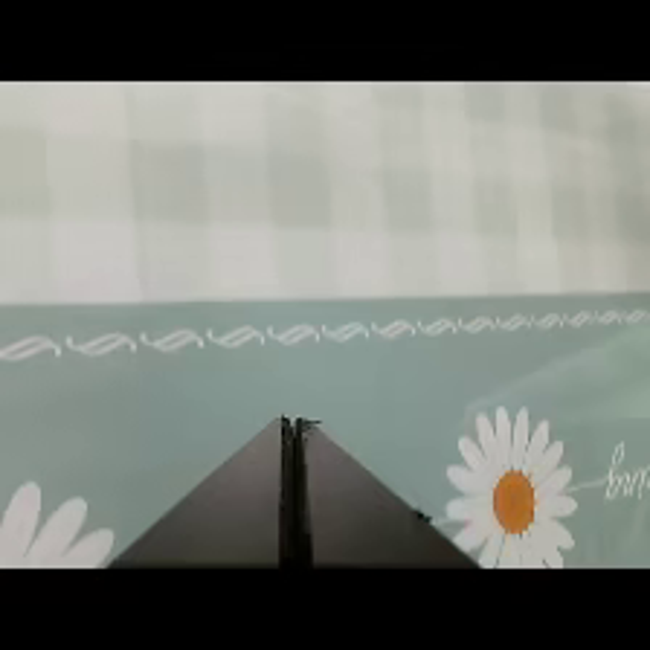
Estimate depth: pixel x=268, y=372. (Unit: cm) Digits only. 37.0
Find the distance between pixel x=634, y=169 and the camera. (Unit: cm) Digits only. 56.9
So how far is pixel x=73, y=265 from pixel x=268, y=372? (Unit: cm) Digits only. 11.3
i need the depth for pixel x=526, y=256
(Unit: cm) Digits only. 49.0
